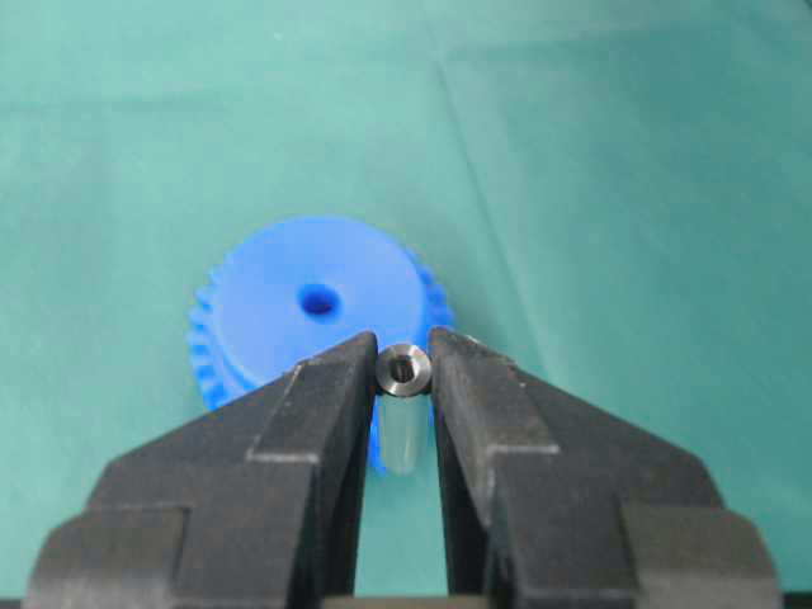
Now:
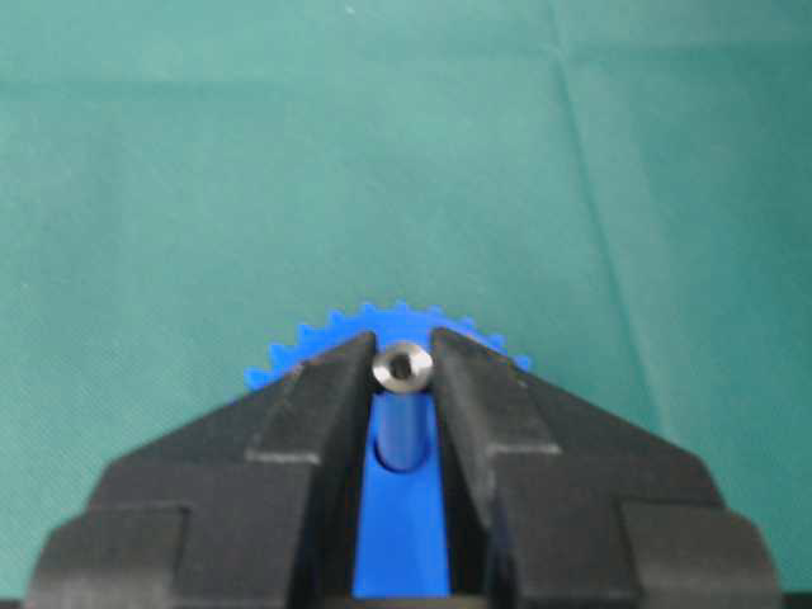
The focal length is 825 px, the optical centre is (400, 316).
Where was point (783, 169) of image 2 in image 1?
[610, 120]
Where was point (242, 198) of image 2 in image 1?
[206, 174]
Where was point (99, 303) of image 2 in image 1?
[105, 254]
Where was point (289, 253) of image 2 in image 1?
[243, 208]
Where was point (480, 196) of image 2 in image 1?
[383, 157]
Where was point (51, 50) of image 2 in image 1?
[54, 85]
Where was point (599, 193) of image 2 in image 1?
[472, 148]
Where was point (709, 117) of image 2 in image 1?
[554, 89]
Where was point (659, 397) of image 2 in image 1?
[521, 280]
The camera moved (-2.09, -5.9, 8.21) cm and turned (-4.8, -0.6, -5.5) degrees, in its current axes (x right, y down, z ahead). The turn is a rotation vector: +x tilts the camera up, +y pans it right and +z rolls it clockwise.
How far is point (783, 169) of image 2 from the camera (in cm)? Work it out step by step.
Same point in image 1: (610, 120)
Lens distortion: small
Corrected for the turn = (610, 120) rotated by (4.8, 0.6, 5.5) degrees = (646, 67)
Disparity in x = 646 − 783 = -137 px
Pixels from centre = 646 − 400 = 246 px
Depth = (focal length × move right − pixels from centre × move ahead) ÷ disparity = (825 × (-2.09) − 246 × 8.21) ÷ (-137) = (-1724.25 − 2019.66) ÷ (-137) = -3743.91 ÷ (-137) = 27.3 cm
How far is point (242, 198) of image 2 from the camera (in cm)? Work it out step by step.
Same point in image 1: (206, 174)
Lens distortion: small
Corrected for the turn = (206, 174) rotated by (4.8, 0.6, 5.5) degrees = (230, 84)
Disparity in y = 84 − 198 = -114 px
Pixels from centre = 84 − 316 = -232 px
Depth = (focal length × move down − pixels from centre × move ahead) ÷ disparity = (825 × (-5.9) − (-232) × 8.21) ÷ (-114) = (-4867.5 − (-1904.72)) ÷ (-114) = -2962.78 ÷ (-114) = 26.0 cm
